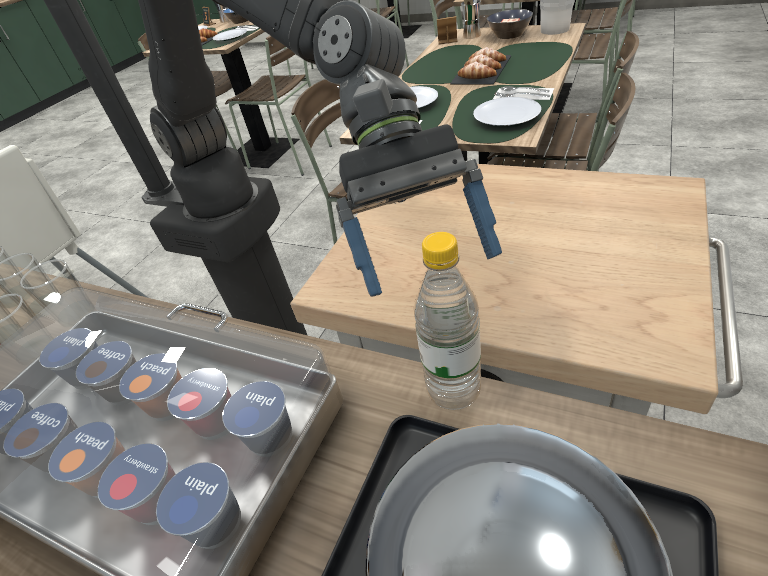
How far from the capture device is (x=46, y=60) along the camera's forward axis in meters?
4.683

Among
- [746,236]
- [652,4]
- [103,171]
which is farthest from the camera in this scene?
[652,4]

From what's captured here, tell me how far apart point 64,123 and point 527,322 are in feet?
16.664

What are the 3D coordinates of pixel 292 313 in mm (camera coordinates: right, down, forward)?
(-250, 70, 1321)

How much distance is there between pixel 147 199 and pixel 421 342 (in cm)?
91.9

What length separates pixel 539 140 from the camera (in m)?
1.285

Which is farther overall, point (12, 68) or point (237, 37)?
point (12, 68)

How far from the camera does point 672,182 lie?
82.8 cm

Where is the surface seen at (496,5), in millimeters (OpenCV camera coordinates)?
(1083, -2720, 4652)

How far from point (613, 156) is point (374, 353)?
241.2 cm

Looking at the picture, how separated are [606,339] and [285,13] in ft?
1.721

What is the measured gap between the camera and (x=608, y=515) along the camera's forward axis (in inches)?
15.75

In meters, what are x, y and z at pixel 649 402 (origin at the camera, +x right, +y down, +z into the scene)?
(0.339, 0.146, 0.616)

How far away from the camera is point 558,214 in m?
0.812

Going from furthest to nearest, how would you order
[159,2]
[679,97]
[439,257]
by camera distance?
[679,97] > [159,2] > [439,257]

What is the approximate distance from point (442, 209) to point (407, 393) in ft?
1.356

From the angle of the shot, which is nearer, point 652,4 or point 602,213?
point 602,213

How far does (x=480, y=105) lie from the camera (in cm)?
144.3

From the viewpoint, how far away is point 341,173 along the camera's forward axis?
0.460m

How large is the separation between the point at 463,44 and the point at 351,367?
1750 millimetres

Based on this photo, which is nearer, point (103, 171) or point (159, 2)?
point (159, 2)

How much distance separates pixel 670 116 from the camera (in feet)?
9.081

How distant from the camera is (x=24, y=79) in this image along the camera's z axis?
14.890ft
